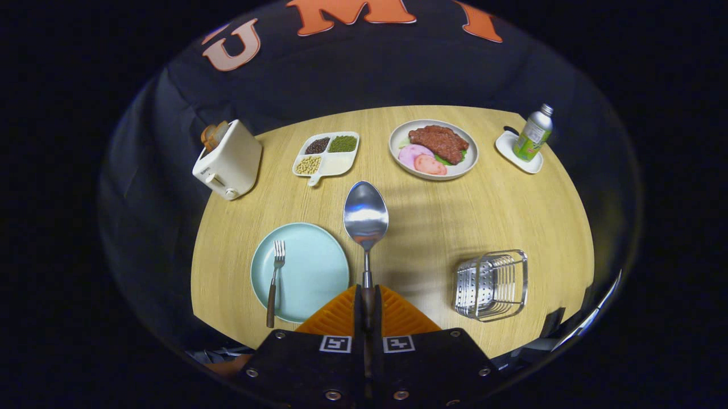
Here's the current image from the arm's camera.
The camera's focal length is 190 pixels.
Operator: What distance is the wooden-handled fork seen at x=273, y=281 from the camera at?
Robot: about 0.293m
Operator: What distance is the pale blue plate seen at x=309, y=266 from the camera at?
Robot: about 0.320m
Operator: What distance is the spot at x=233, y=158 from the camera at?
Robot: about 0.361m
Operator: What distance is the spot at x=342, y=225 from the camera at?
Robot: about 0.359m
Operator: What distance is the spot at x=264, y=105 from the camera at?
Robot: about 0.616m
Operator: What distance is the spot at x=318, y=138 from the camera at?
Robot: about 0.506m
